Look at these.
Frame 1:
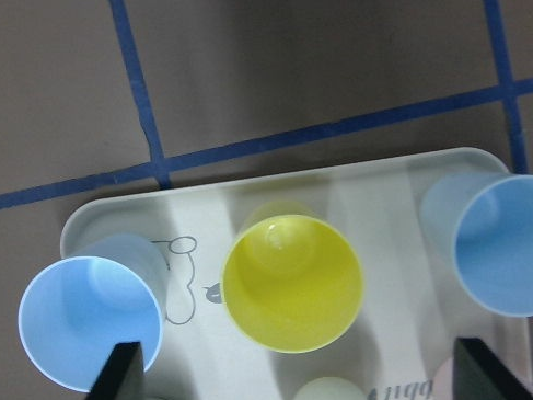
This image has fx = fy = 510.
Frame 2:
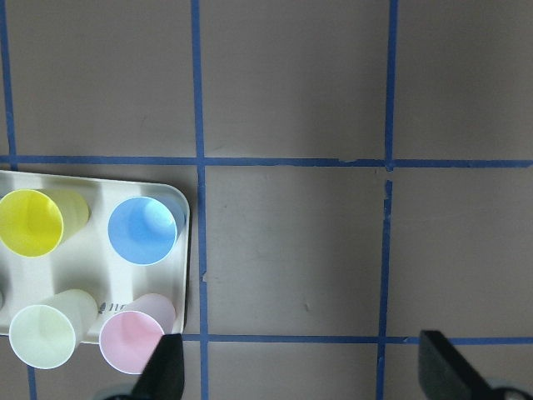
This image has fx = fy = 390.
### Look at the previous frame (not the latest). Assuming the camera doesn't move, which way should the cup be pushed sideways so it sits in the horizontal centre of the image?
left

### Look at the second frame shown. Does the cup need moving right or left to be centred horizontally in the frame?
right

